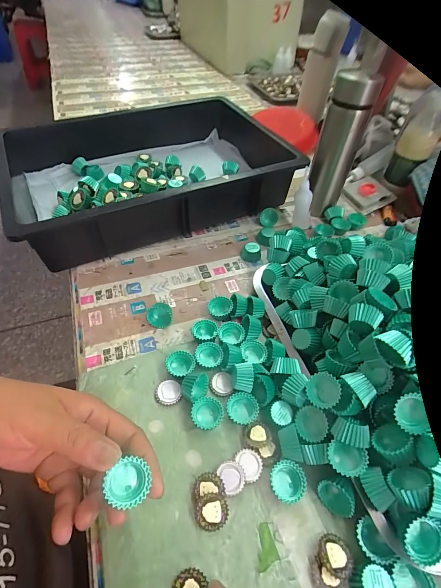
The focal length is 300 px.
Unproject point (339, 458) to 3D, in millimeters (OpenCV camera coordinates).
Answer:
(107, 149, 273)

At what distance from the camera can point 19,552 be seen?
24.3cm

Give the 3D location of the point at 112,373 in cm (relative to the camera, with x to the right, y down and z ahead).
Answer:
(-12.2, 9.0, 34.1)

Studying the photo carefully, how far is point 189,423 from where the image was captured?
0.311 metres

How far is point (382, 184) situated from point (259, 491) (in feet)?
1.913

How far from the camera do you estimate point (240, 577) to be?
23.8 centimetres

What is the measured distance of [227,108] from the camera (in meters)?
0.620

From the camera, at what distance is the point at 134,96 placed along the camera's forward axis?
972mm

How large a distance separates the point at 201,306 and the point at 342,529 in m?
0.273

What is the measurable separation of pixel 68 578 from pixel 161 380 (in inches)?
7.29

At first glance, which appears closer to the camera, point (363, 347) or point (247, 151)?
point (363, 347)

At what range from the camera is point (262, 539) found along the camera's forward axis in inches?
10.03

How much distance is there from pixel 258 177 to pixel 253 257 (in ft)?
0.393

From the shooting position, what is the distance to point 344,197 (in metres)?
0.583

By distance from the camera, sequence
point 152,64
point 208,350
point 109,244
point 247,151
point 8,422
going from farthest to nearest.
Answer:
point 152,64 > point 247,151 > point 109,244 > point 208,350 > point 8,422

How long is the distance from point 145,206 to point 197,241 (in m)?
0.121

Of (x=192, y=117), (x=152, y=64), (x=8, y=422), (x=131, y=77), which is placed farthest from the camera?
(x=152, y=64)

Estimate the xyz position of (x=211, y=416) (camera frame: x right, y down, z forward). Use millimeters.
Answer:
(-9, 127, 313)

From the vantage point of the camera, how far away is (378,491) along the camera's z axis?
25.0cm

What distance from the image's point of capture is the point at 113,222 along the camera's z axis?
1.289 feet

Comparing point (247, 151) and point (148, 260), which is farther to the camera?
point (247, 151)

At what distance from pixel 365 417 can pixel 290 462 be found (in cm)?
8.2

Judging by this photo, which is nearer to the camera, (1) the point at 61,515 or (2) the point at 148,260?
(1) the point at 61,515
